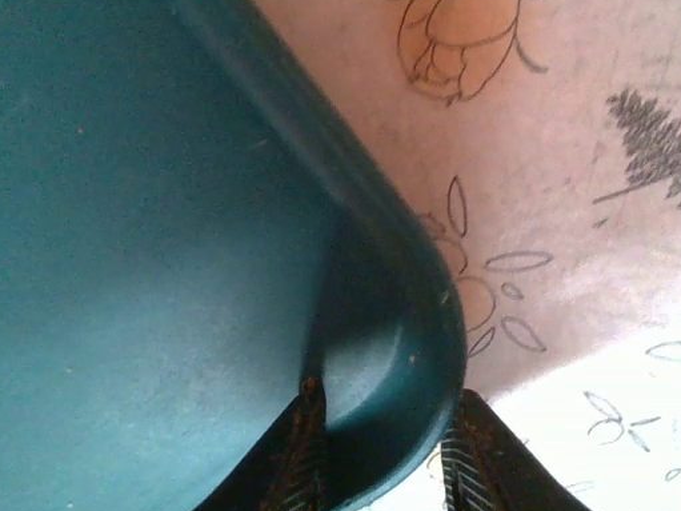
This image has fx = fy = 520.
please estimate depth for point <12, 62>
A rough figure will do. ~0.07 m.
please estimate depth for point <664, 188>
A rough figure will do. ~0.08 m.
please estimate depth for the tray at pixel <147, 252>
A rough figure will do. ~0.08 m.
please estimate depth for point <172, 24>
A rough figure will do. ~0.07 m.
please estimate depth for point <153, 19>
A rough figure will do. ~0.07 m.
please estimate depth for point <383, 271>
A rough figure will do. ~0.08 m.
